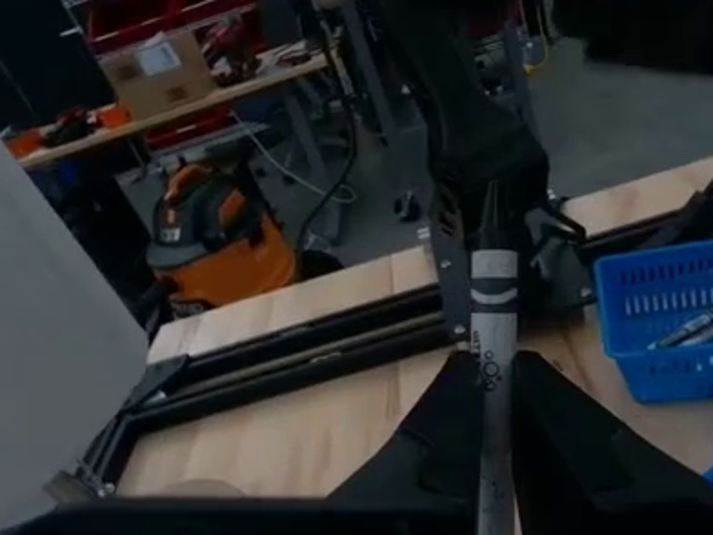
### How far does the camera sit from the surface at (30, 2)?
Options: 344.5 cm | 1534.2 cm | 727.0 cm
344.5 cm

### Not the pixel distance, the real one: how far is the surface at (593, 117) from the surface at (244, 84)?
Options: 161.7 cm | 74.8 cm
161.7 cm

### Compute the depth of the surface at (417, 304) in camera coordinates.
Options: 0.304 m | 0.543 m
0.543 m

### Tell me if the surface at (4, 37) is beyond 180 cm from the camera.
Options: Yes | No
Yes

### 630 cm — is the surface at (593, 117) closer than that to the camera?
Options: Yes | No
Yes

